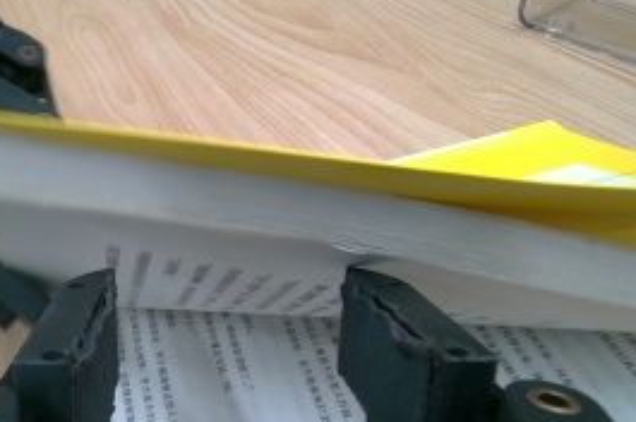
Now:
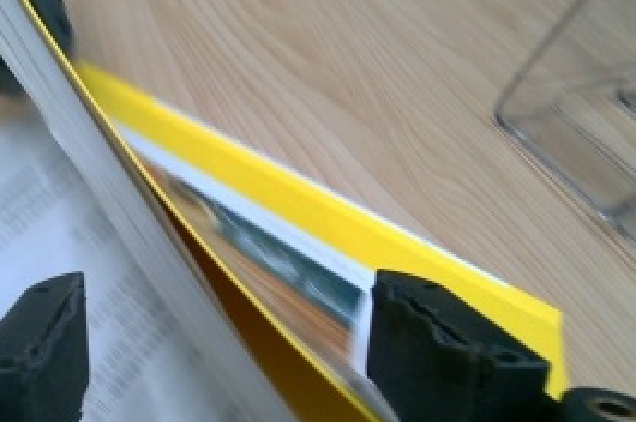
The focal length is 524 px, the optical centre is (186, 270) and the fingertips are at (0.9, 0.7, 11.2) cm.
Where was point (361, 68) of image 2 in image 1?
[374, 21]
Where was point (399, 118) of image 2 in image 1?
[425, 53]
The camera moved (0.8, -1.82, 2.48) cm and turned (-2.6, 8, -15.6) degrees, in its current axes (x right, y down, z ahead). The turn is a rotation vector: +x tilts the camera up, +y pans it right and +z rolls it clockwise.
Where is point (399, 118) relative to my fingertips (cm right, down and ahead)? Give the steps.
Match in image 1: (425, 53)
Lens distortion: small
Without the rotation = (425, 53) rotated by (2.6, -8, 15.6) degrees = (395, 99)
Parallax in y = 99 - 118 = -19 px
Pixels from centre = 99 - 270 = -171 px
Depth = (focal length * move down - pixels from centre * move ahead) / parallax = (524 * (-1.82) - (-171) * 2.48) / (-19) = (-953.68 - (-424.08)) / (-19) = -529.6 / (-19) = 27.9 cm
Right of the camera = (x - centre x) * depth / focal length = (399 - 186) * 27.9 / 524 = 11.3 cm
Down from the camera = (y - centre y) * depth / focal length = (118 - 270) * 27.9 / 524 = -8.1 cm
From the fingertips = (right, down, depth) - fingertips = (11.3, -8.1, 27.9) - (0.9, 0.7, 11.2) = (10.4, -8.8, 16.7) cm
Is that point where the fingertips would close? no
